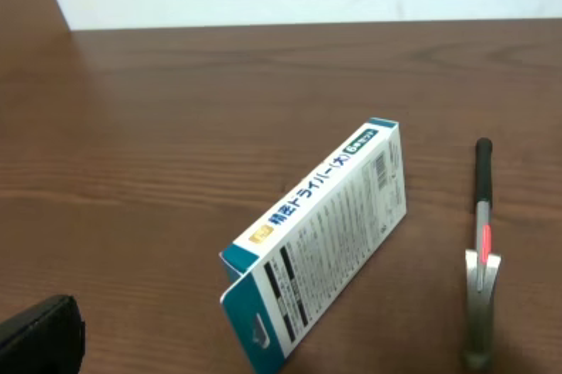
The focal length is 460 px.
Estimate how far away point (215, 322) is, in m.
0.275
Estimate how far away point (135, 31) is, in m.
0.661
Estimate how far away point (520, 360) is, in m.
0.240
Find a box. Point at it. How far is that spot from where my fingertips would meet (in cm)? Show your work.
Where the fingertips would meet: at (339, 314), depth ≈ 9.5 cm
Box: at (294, 258), depth ≈ 23.0 cm
Forward = object depth - fingertip depth = 23.0 - 9.5 = 13.5 cm
Right of the fingertips ≈ -2.4 cm
Down from the fingertips ≈ 1.9 cm
Straight-line distance = sqrt(forward^2 + right^2 + down^2) = sqrt(13.5^2 + (-2.4)^2 + 1.9^2) = 13.8 cm
